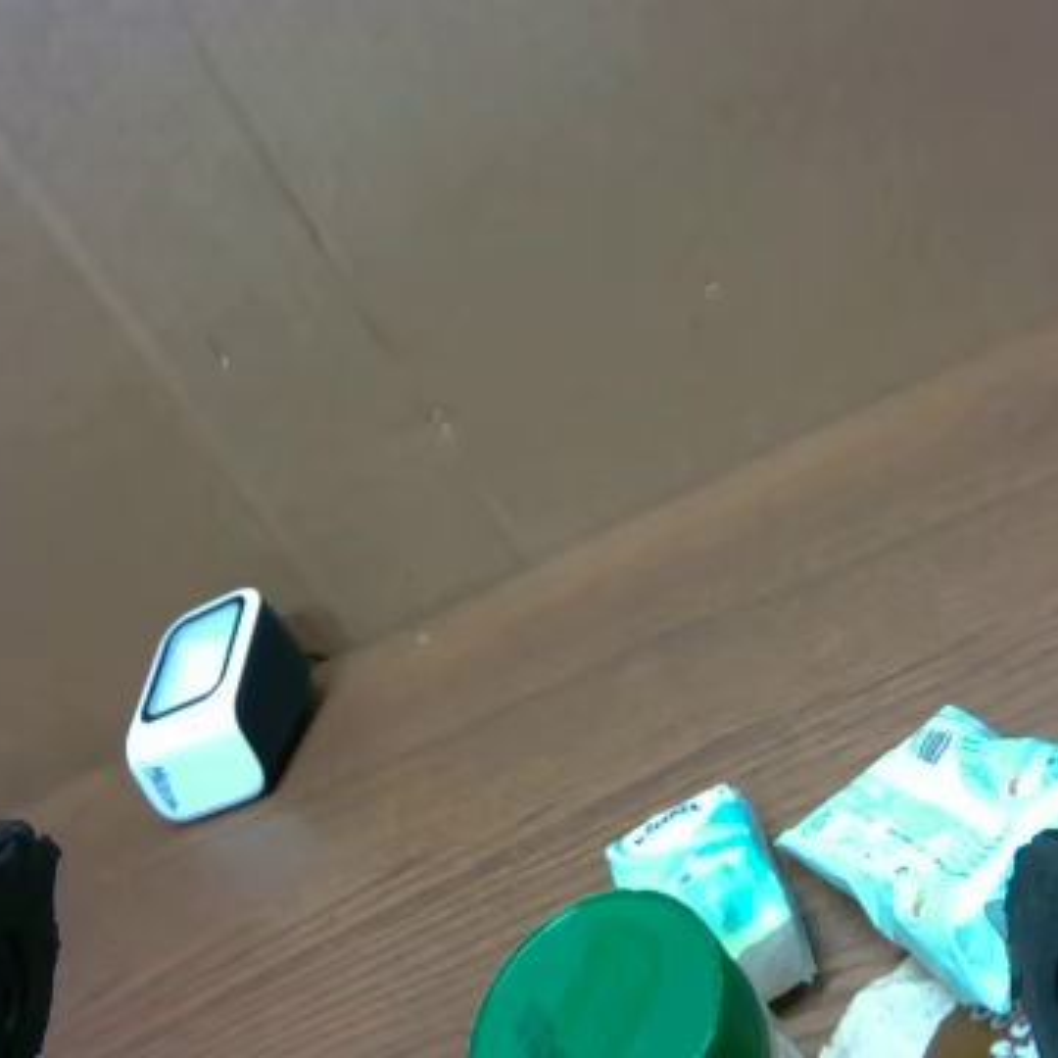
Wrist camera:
What width must the gripper clear to close on the white barcode scanner @ 213,706?
about 11.1cm

checking depth order, the green-lidded jar @ 624,985 or the white barcode scanner @ 213,706 nearer the camera?
the green-lidded jar

Distance from the white barcode scanner @ 213,706 to the green-lidded jar @ 624,985?
about 41.1cm

